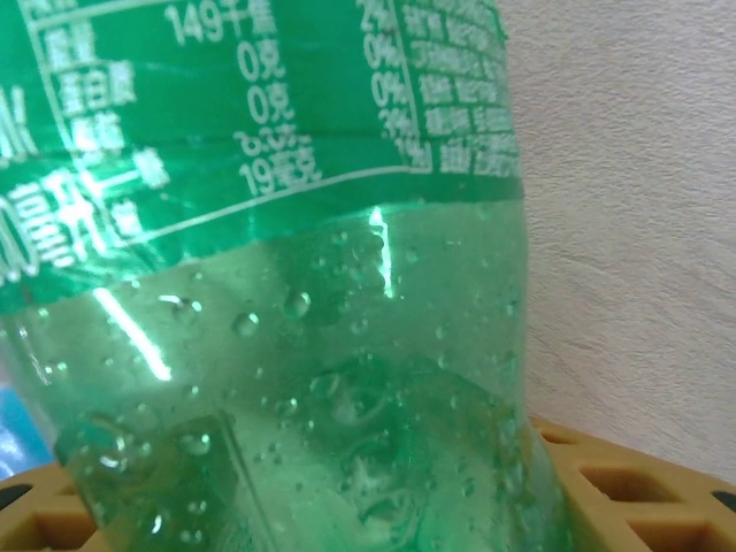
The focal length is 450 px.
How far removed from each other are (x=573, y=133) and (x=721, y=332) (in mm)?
47

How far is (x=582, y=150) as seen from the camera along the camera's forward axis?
0.260 feet

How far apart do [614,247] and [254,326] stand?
68mm

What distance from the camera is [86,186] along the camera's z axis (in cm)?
4.4

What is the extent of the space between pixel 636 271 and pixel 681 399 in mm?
28

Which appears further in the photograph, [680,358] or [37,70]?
[680,358]

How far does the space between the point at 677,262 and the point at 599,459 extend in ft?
0.127

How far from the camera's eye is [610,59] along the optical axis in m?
0.075

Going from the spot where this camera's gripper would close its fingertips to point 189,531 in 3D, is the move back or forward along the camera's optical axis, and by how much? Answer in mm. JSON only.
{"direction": "back", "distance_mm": 46}

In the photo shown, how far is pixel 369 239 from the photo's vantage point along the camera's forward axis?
0.168ft

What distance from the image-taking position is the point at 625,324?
8.6cm

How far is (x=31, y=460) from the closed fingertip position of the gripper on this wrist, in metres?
0.090

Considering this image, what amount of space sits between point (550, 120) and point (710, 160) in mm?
28

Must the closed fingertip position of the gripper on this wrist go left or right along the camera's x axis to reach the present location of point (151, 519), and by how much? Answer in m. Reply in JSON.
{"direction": "left", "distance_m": 0.023}

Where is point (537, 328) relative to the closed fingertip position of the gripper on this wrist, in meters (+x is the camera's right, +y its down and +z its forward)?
(0.033, -0.023, -0.005)

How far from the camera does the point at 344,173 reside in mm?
50

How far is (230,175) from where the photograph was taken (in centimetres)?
4.6

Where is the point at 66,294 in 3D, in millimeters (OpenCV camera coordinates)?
(-31, 2, 46)

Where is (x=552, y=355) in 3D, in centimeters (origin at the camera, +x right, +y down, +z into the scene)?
(3.7, 1.6, 9.0)

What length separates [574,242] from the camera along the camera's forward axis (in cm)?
8.4

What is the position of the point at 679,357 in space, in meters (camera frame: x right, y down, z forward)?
(0.060, 0.016, 0.086)

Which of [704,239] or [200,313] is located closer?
[200,313]

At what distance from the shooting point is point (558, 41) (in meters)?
0.075

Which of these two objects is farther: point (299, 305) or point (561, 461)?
point (561, 461)
